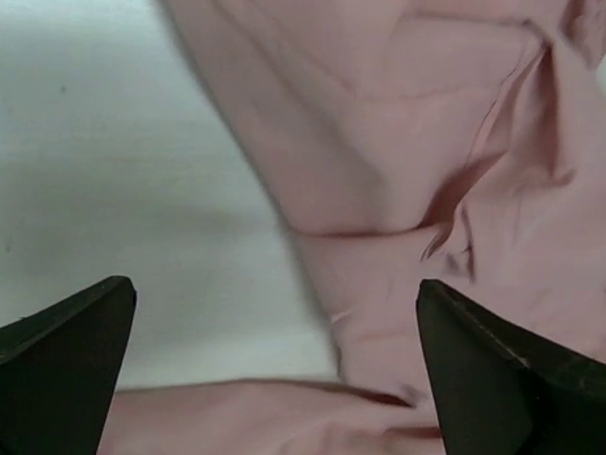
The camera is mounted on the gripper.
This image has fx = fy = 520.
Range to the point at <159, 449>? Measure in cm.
27.1 cm.
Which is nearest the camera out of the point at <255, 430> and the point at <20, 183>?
The point at <20, 183>.
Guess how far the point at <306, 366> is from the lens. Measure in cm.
29.0 cm.
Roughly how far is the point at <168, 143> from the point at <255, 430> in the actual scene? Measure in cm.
17.3 cm.
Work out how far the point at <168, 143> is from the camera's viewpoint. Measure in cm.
21.3 cm.
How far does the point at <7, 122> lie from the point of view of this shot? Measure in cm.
18.6 cm.
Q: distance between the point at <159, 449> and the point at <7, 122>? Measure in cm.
18.1 cm.
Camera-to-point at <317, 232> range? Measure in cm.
23.9 cm.
